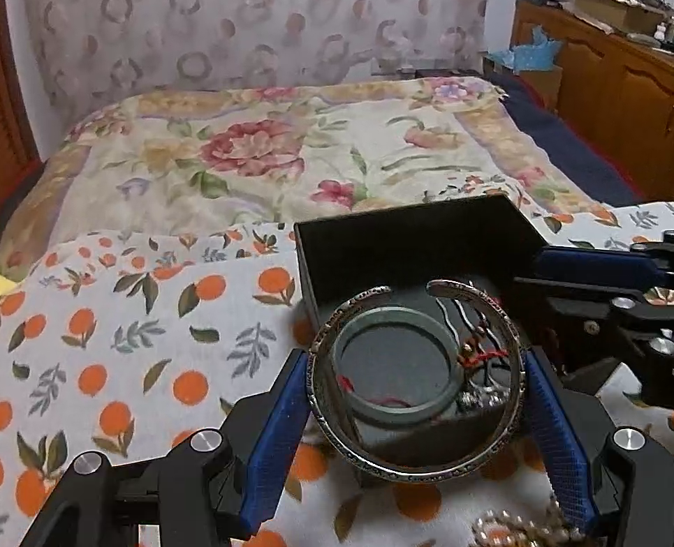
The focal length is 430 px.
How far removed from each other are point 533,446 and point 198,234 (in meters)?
0.685

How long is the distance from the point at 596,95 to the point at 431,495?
1.793 m

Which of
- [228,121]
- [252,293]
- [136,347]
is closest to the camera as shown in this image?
[136,347]

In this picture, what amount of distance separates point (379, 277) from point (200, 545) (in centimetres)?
21.2

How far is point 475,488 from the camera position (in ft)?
0.579

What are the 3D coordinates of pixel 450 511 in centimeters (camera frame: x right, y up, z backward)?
(4.7, -11.0, -17.0)

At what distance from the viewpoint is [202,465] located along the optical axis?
0.249 feet

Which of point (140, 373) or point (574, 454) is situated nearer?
point (574, 454)

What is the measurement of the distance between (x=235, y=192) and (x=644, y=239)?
739 millimetres

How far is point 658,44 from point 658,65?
22.2 cm

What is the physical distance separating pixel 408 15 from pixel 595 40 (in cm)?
87.8

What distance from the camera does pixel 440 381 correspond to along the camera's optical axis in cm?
21.6

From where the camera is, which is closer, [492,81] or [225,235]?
[225,235]

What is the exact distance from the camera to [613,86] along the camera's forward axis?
1300 millimetres

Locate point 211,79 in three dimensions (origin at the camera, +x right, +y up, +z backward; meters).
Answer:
(-0.624, 0.884, -1.816)

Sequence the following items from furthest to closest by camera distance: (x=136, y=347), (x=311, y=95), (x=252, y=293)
(x=311, y=95) → (x=252, y=293) → (x=136, y=347)

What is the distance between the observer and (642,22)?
115.9 centimetres

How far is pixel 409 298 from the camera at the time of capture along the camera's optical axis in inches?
10.31

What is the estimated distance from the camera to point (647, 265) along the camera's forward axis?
5.64 inches

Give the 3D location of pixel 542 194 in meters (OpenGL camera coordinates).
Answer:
(0.420, 0.163, -0.802)

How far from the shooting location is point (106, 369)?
0.229 m

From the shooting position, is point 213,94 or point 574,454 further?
point 213,94

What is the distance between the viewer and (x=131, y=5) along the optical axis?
4.843ft
